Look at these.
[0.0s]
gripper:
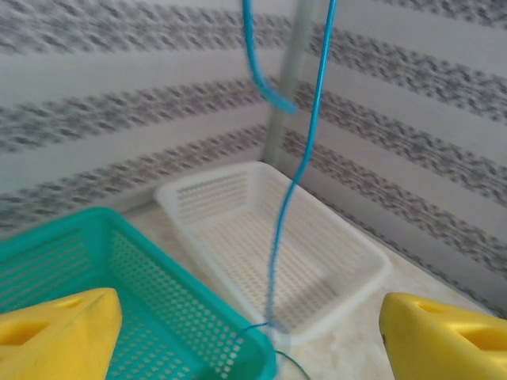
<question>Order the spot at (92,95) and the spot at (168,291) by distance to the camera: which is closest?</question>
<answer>The spot at (168,291) is closest.</answer>
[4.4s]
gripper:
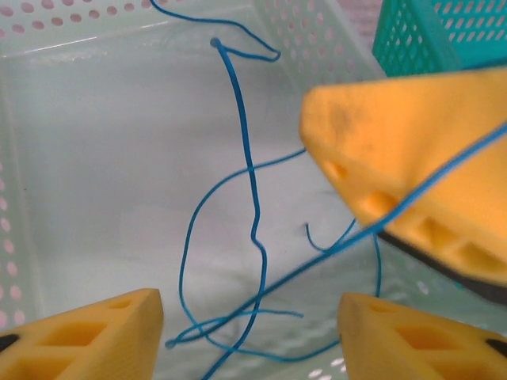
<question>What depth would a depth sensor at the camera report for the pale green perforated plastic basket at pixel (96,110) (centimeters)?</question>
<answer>The depth is 25.2 centimeters.</answer>
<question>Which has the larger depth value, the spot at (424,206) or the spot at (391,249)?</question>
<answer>Probably the spot at (391,249).</answer>
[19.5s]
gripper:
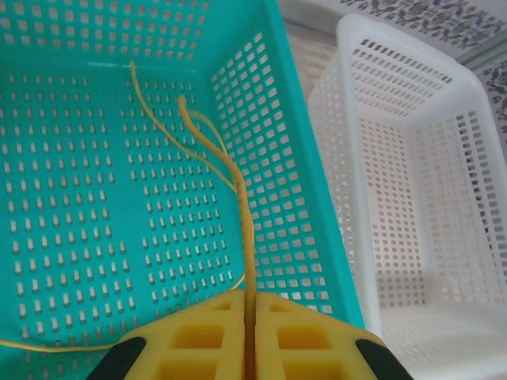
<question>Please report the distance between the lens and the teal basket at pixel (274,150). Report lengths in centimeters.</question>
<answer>It's 26.4 centimeters away.</answer>
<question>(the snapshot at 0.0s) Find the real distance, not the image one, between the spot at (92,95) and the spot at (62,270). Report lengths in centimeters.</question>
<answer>It comes to 27.1 centimeters.</answer>
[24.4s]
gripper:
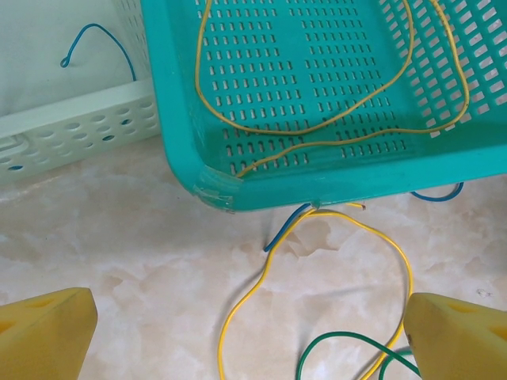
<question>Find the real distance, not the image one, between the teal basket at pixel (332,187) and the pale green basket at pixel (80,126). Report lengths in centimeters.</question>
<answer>Close to 13.9 centimeters.</answer>
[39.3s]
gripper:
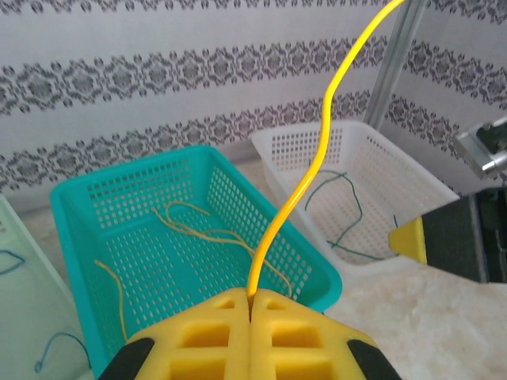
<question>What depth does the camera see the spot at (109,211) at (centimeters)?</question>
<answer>Roughly 49.9 centimeters.</answer>
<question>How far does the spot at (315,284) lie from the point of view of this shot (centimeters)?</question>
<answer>38.1 centimeters or so.</answer>
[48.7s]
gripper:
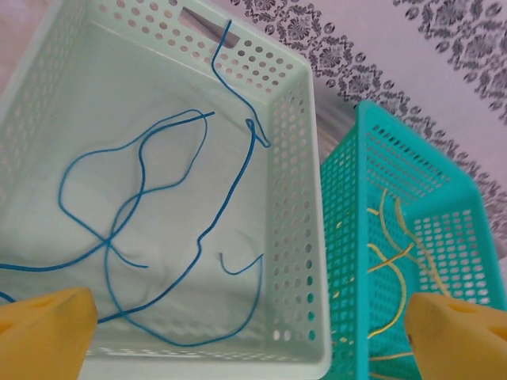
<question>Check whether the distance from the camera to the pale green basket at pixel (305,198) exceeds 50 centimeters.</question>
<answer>nope</answer>
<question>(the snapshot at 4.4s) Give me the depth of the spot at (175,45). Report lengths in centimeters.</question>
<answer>About 28.1 centimeters from the camera.</answer>
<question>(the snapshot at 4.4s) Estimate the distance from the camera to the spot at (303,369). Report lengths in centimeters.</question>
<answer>Roughly 19.2 centimeters.</answer>
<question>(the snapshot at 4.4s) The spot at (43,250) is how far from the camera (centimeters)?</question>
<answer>Roughly 20.8 centimeters from the viewpoint.</answer>
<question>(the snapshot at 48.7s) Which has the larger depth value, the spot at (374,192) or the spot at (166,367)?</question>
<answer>The spot at (374,192).</answer>
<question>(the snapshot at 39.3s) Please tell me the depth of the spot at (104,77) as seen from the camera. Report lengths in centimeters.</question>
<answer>Looks like 50.0 centimeters.</answer>
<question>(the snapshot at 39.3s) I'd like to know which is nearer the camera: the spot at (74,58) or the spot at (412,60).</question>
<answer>The spot at (74,58), I think.</answer>
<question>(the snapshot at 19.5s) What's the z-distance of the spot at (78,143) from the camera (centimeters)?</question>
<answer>About 26.0 centimeters.</answer>
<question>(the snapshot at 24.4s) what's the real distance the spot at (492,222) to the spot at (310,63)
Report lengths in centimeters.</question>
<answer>It comes to 22.5 centimeters.</answer>
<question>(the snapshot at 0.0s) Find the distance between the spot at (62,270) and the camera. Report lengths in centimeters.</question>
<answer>It's 45.5 centimeters away.</answer>
